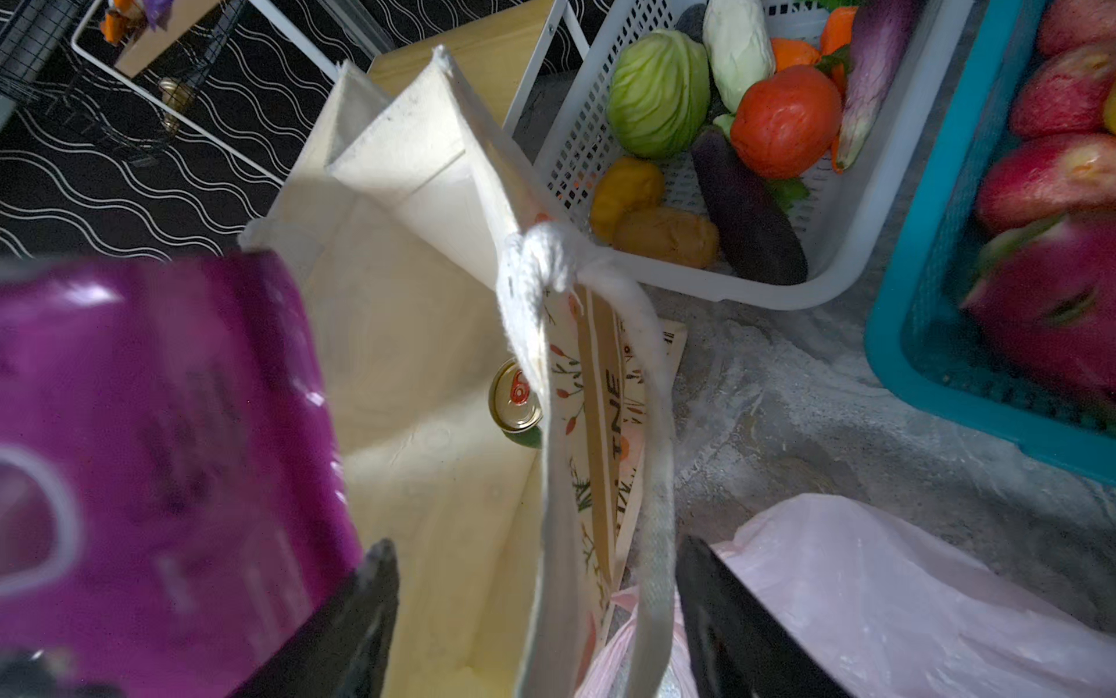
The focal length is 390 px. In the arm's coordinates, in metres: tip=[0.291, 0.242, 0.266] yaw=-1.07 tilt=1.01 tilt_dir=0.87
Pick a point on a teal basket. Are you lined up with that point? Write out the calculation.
Teal basket: at (932, 359)
Going straight down, the gripper lands at: (703, 544)
Gap right in the image ≈ 0.162 m
Gap up in the image ≈ 0.102 m
Image right, in the arm's axes = (cos(yaw), sin(yaw)) = (cos(-1.07), sin(-1.07)) = (0.480, -0.877)
Image up, in the arm's axes = (-sin(yaw), cos(yaw)) = (0.877, 0.480)
Move = gap right × image right + gap up × image up = 0.162 × (0.480, -0.877) + 0.102 × (0.877, 0.480) = (0.167, -0.093) m
Goal = tip + move = (0.291, 0.242) + (0.167, -0.093) = (0.458, 0.149) m
Distance to move = √(0.167² + (-0.093)²) = 0.191 m
Lined up (within 0.02 m)? 0.191 ≥ 0.02, so no
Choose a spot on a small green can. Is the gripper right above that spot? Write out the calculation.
Small green can: at (513, 401)
Going straight down, the gripper lands at: (703, 544)
Gap right in the image ≈ -0.098 m
Gap up in the image ≈ 0.090 m
Image right, in the arm's axes = (cos(yaw), sin(yaw)) = (cos(-1.07), sin(-1.07)) = (0.480, -0.877)
Image up, in the arm's axes = (-sin(yaw), cos(yaw)) = (0.877, 0.480)
Move = gap right × image right + gap up × image up = -0.098 × (0.480, -0.877) + 0.090 × (0.877, 0.480) = (0.032, 0.129) m
Goal = tip + move = (0.291, 0.242) + (0.032, 0.129) = (0.323, 0.371) m
Distance to move = √(0.032² + 0.129²) = 0.133 m
Lined up (within 0.02 m)? 0.133 ≥ 0.02, so no
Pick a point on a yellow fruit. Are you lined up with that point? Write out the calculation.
Yellow fruit: at (633, 185)
Going straight down, the gripper lands at: (703, 544)
Gap right in the image ≈ 0.000 m
Gap up in the image ≈ 0.281 m
Image right, in the arm's axes = (cos(yaw), sin(yaw)) = (cos(-1.07), sin(-1.07)) = (0.480, -0.877)
Image up, in the arm's axes = (-sin(yaw), cos(yaw)) = (0.877, 0.480)
Move = gap right × image right + gap up × image up = 0.000 × (0.480, -0.877) + 0.281 × (0.877, 0.480) = (0.246, 0.135) m
Goal = tip + move = (0.291, 0.242) + (0.246, 0.135) = (0.537, 0.377) m
Distance to move = √(0.246² + 0.135²) = 0.281 m
Lined up (within 0.02 m)? 0.281 ≥ 0.02, so no
